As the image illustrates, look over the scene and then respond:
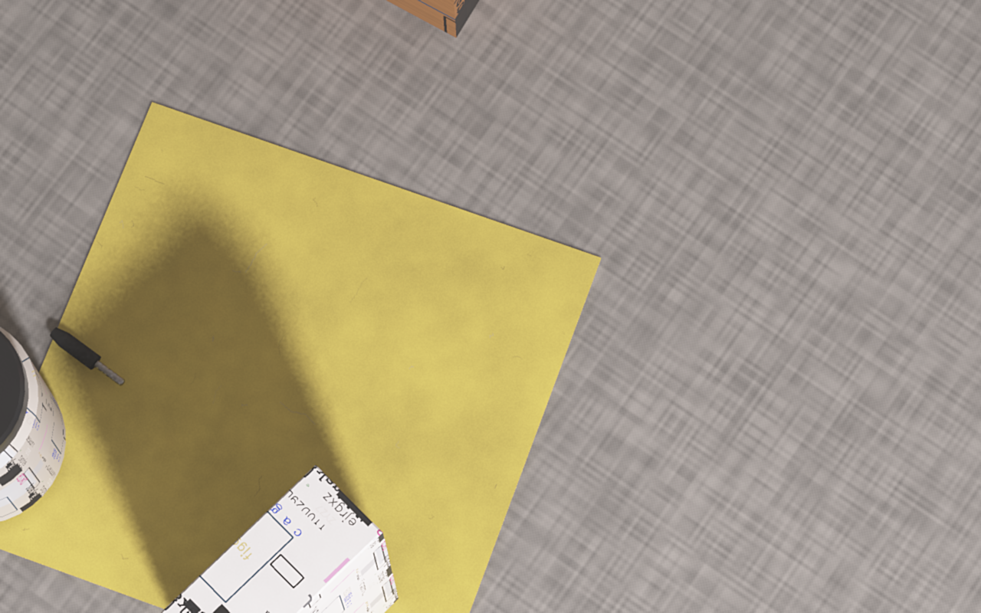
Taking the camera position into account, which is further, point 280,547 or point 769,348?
point 769,348

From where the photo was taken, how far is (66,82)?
160.3 centimetres

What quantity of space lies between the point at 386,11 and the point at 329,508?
350 mm

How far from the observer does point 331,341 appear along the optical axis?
5.124 feet

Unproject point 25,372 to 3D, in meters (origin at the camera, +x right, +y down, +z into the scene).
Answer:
(-0.221, 0.032, 1.451)

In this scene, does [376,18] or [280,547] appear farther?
[376,18]

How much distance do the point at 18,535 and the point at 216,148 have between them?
227mm

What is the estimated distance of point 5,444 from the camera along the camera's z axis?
1.44 metres

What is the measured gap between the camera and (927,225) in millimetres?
1576

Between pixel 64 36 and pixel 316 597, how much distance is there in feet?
1.31

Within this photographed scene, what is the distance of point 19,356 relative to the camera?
1.45m

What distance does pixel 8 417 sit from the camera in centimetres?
143.4

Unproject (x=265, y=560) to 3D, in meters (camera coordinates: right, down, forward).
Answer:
(-0.100, 0.113, 1.358)

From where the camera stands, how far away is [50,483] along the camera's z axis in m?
1.53

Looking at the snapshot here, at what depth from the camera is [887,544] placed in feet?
5.03

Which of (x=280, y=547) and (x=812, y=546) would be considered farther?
(x=812, y=546)

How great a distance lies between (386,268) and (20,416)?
0.744 ft

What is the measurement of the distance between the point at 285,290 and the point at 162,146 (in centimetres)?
10.3

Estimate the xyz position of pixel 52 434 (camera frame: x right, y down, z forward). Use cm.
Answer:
(-21.6, 6.3, 150.3)

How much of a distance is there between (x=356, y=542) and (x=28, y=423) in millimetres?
191

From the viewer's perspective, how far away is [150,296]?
156.9 centimetres
